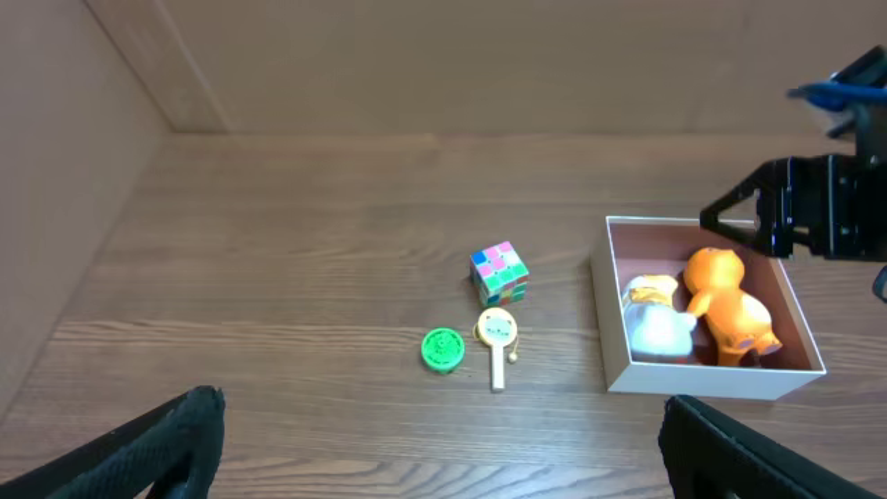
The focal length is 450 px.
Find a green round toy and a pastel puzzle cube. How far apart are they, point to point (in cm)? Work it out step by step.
Green round toy: pixel (441, 344), depth ≈ 54.5 cm
Pastel puzzle cube: pixel (501, 275), depth ≈ 55.6 cm
Difference across the image ≈ 11.1 cm
Depth difference = 55.6 − 54.5 = 1.1 cm
Straight-line distance = √(difference across the image² + depth difference²) = √(11.1² + 1.1²) = 11.2 cm
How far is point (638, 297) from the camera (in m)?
0.54
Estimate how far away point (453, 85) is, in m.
0.71
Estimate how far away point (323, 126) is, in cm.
79.1
